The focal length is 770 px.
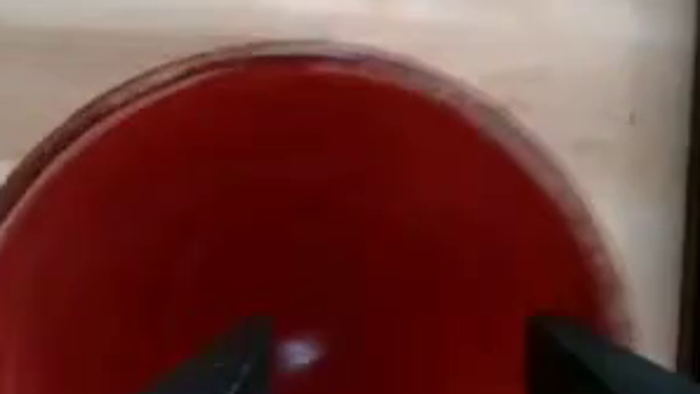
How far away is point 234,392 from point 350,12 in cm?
14.1

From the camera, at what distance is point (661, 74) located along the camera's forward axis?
0.689ft

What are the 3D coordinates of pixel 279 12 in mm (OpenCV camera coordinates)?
(-18, -47, 198)

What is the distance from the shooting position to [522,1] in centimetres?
20.6

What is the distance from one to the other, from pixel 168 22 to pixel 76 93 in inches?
1.14

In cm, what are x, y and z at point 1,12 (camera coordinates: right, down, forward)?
(-8.7, -4.6, 19.0)

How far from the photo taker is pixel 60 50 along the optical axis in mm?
191

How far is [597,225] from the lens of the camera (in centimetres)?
20.6

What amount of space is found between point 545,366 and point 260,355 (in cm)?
3.8

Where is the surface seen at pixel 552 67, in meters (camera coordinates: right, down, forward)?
(0.054, -0.035, 0.206)

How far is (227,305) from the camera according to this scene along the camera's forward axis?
0.429 ft

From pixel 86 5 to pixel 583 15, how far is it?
130 millimetres

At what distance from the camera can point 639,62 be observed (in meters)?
0.209

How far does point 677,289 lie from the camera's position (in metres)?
0.209

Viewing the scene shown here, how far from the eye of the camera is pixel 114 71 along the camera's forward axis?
192 millimetres

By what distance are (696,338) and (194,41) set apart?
0.504ft

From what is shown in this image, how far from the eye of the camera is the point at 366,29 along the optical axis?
20.0 cm

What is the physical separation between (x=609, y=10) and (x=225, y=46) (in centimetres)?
10.3
